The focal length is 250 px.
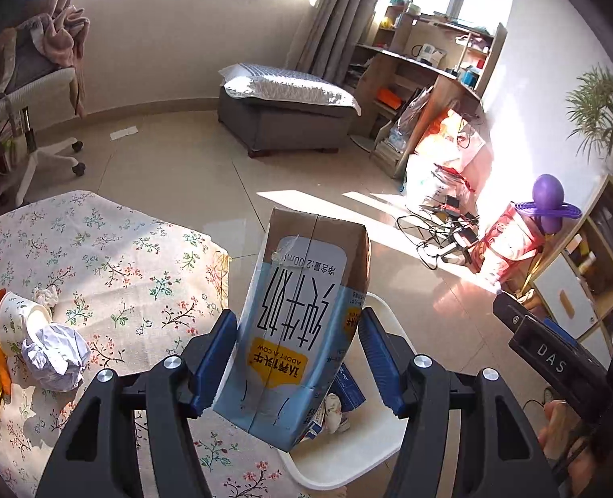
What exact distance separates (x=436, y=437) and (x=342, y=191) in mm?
1053

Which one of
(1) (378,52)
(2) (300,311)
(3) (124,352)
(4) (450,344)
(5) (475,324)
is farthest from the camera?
(1) (378,52)

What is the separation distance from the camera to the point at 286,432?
0.088m

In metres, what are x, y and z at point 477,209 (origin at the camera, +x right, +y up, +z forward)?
(0.964, 0.223, 1.133)

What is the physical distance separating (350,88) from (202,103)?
101.1cm

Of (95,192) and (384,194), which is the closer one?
(95,192)

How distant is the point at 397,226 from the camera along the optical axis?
0.980m

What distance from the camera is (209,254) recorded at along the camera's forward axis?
1.172ft

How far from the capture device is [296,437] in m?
0.087

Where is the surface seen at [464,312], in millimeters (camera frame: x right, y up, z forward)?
(581, -228, 752)

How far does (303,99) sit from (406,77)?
3.141 feet

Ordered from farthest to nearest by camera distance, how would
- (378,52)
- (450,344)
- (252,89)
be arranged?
(378,52) > (252,89) > (450,344)

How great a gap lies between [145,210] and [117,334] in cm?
61.6

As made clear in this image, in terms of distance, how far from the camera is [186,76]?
116.8 centimetres

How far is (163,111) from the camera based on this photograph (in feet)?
4.083

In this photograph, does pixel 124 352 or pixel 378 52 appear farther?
pixel 378 52

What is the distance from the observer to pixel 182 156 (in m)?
0.939

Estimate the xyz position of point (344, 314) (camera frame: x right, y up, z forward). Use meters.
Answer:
(0.016, -0.027, 0.099)

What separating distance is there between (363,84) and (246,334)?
1755mm

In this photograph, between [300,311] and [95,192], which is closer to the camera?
[300,311]

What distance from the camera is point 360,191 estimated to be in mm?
1097

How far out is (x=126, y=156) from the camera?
85.3cm

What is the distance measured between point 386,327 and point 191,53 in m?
1.741
